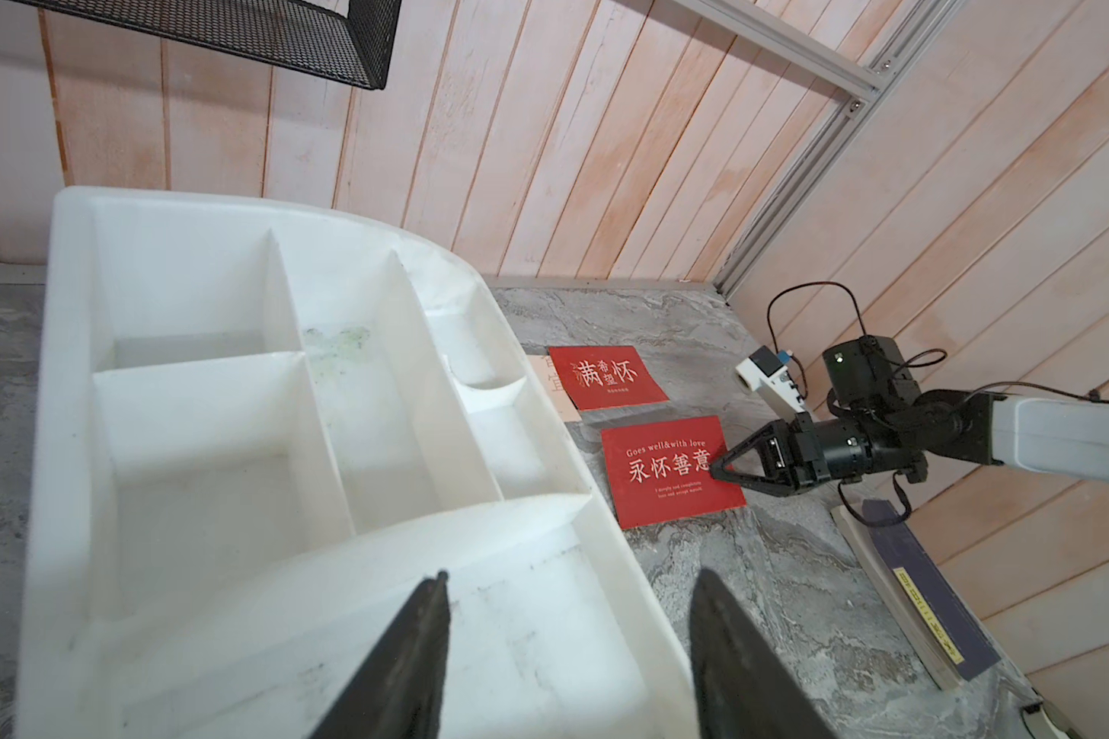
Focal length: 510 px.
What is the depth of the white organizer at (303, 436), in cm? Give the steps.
Actual size ≈ 17.2 cm
Edges: (34, 468), (584, 468)
Size in pixels = 584 − 34 = 550 px
Distance = focal length × actual size / size in pixels = 510 × 17.2 / 550 = 15.9 cm
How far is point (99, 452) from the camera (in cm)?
13.1
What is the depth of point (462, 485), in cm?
19.3
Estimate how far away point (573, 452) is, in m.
0.230
